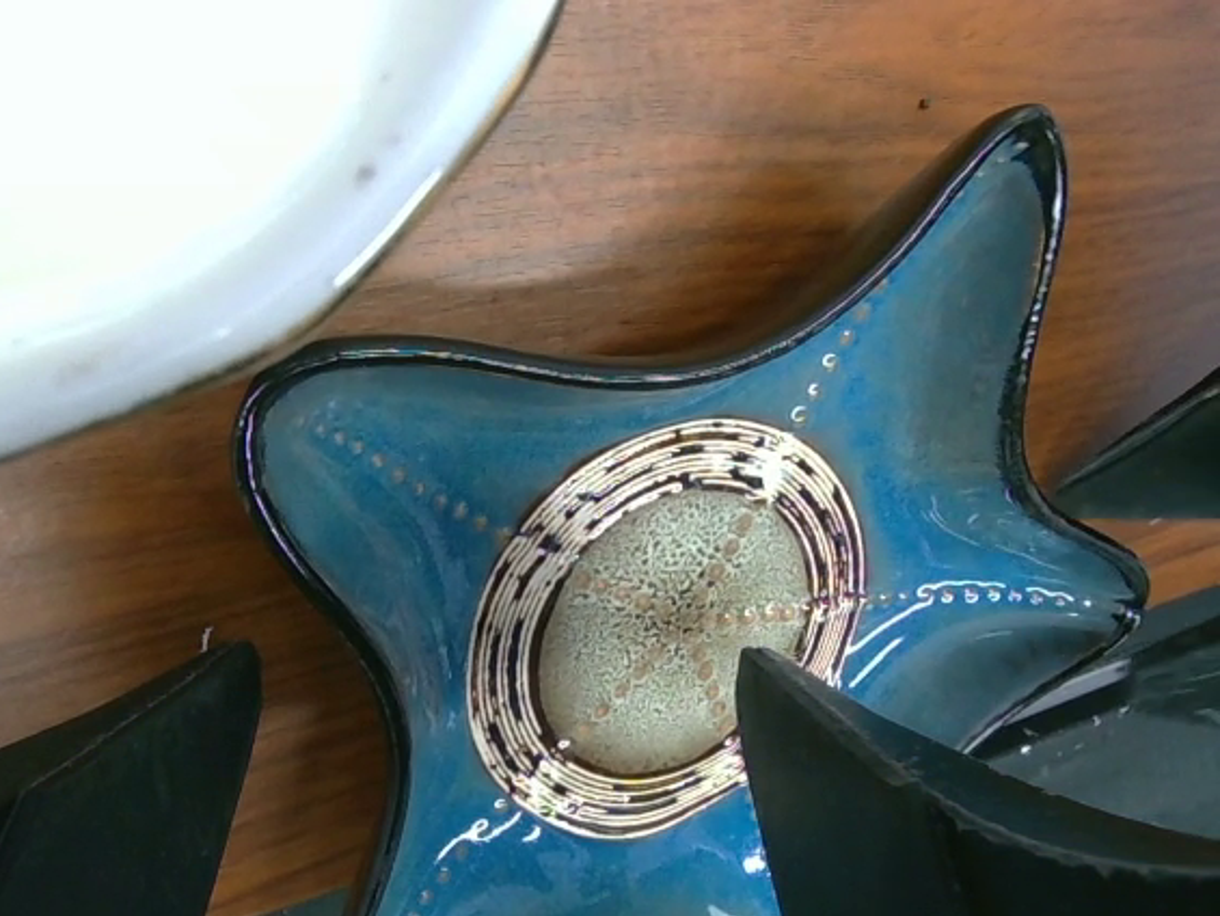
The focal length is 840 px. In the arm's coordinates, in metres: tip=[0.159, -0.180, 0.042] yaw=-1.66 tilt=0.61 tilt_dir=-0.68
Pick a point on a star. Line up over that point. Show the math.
Star: pixel (551, 549)
Spot straight below the gripper: (461, 615)
Error right in the image ≈ 0.020 m
Error up in the image ≈ 0.011 m
Image right, in the arm's axes = (cos(yaw), sin(yaw)) = (cos(-1.66), sin(-1.66)) = (-0.089, -0.996)
Image up, in the arm's axes = (-sin(yaw), cos(yaw)) = (0.996, -0.089)
Move = error right × image right + error up × image up = 0.020 × (-0.089, -0.996) + 0.011 × (0.996, -0.089) = (0.009, -0.021) m
Target = tip + move = (0.159, -0.180) + (0.009, -0.021) = (0.168, -0.201) m
Length of the move = √(0.009² + (-0.021)²) = 0.023 m
Already lined up (within 0.02 m)? 0.023 ≥ 0.02, so no
